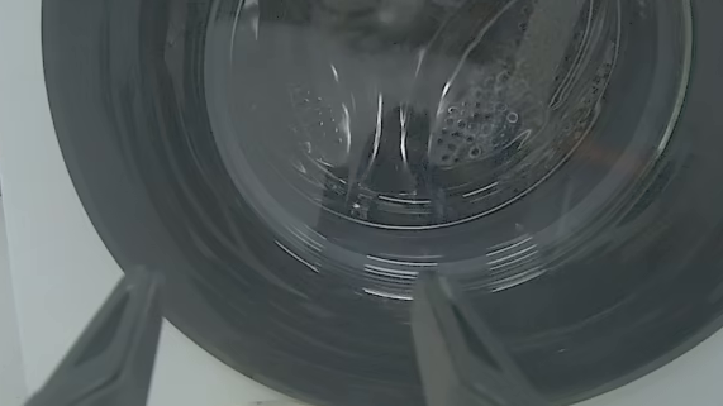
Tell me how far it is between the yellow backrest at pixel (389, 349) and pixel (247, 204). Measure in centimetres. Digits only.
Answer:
Not found
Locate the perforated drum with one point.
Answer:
(479, 120)
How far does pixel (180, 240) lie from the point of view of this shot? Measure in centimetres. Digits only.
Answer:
43.0
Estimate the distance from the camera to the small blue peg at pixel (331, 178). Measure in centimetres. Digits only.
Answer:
Can't see any small blue peg
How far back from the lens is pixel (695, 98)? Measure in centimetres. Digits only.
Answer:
40.0
